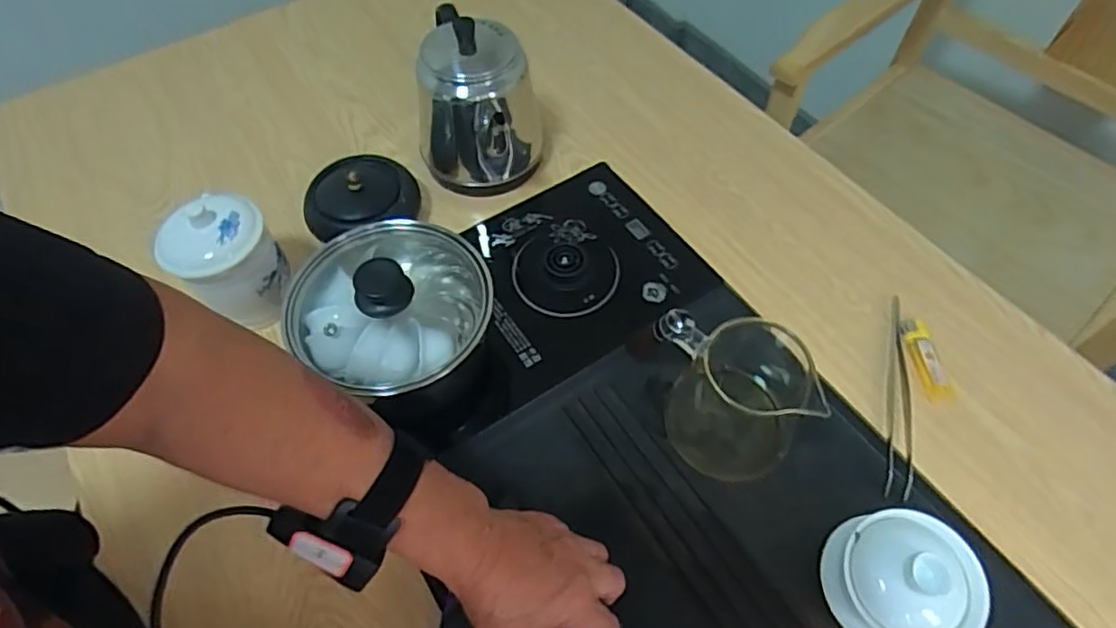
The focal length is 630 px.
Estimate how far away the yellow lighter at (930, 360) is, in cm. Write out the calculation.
Edge pixels: (906, 318), (942, 401)
Physical size across the line of sight ≈ 8.0 cm
Size in pixels = √((942 − 906)² + (401 − 318)²) = 90 px
Depth = focal length × physical size / size in pixels = 630 × 8.0 / 90 = 56.0 cm
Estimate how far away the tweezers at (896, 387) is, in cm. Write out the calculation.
Edge pixels: (896, 295), (891, 496)
Physical size across the line of sight ≈ 17.3 cm
Size in pixels = √((896 − 891)² + (496 − 295)²) = 201 px
Depth = focal length × physical size / size in pixels = 630 × 17.3 / 201 = 54.2 cm
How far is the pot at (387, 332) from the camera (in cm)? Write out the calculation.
Edge pixels: (294, 277), (473, 403)
Physical size across the line of sight ≈ 18.5 cm
Size in pixels = √((473 − 294)² + (403 − 277)²) = 219 px
Depth = focal length × physical size / size in pixels = 630 × 18.5 / 219 = 53.2 cm
